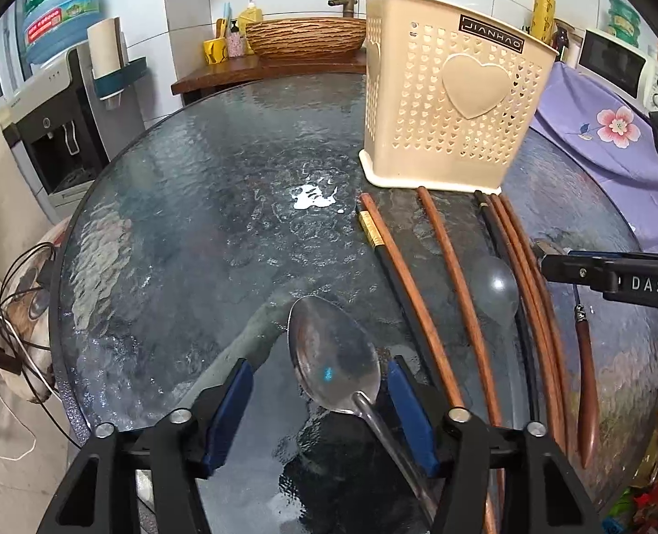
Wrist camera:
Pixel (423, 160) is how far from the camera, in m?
It's roughly 0.203 metres from the lens.
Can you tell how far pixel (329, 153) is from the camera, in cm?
Around 25.6 centimetres.
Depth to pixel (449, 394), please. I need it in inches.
4.5 inches.
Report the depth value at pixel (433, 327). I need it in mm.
Close to 136 millimetres.
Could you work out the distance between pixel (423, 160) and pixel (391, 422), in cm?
Roughly 18.7 centimetres.
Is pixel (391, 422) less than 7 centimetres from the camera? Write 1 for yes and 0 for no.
0
